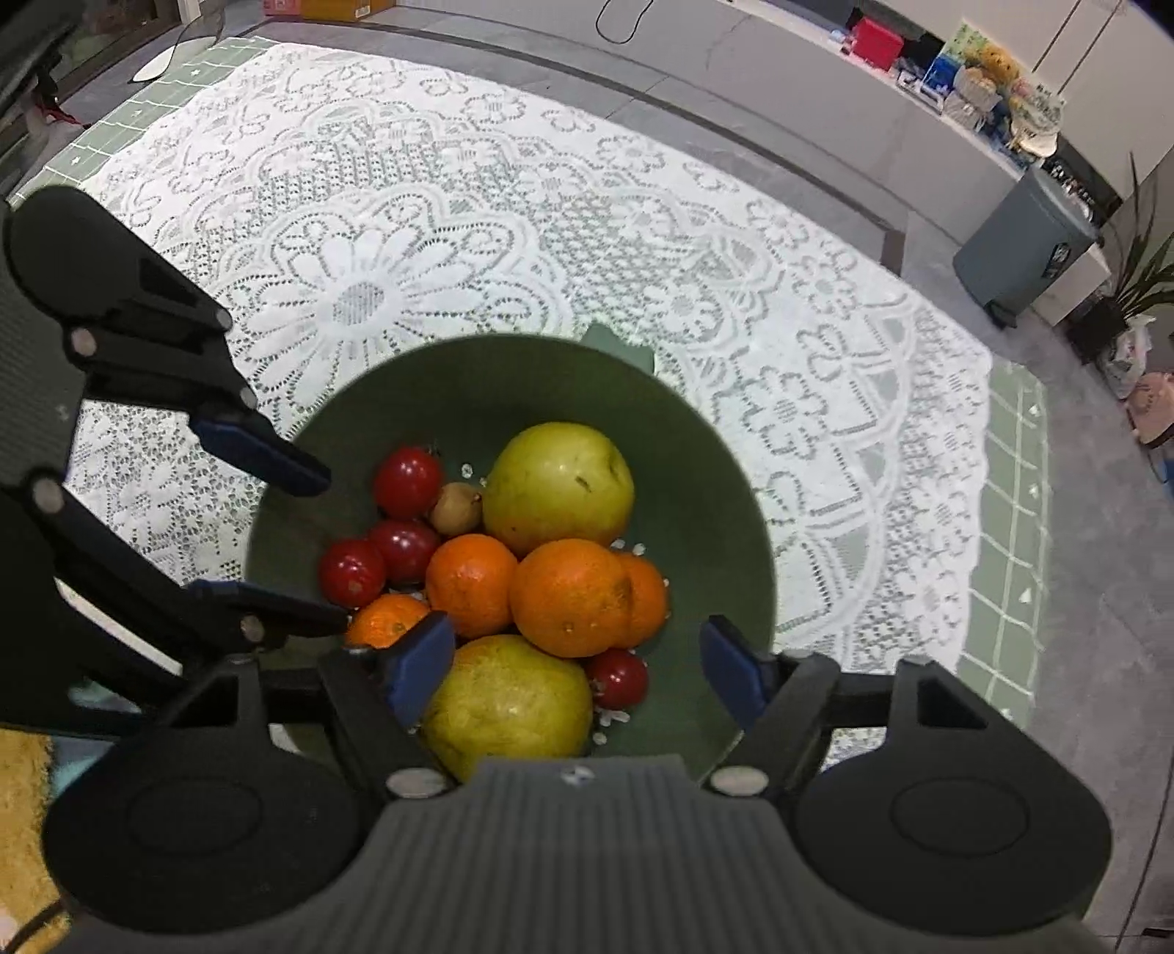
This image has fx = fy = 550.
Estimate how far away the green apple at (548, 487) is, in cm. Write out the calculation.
Physical span ≈ 6.7 cm
Edges: (480, 496), (632, 477)
Apparent span = sqrt((632 - 480)^2 + (496 - 477)^2) = 153 px
Depth = focal length * physical span / apparent span = 550 * 6.7 / 153 = 24.1 cm
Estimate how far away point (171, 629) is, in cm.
9.5
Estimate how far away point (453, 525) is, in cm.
25.1
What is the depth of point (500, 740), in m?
0.182
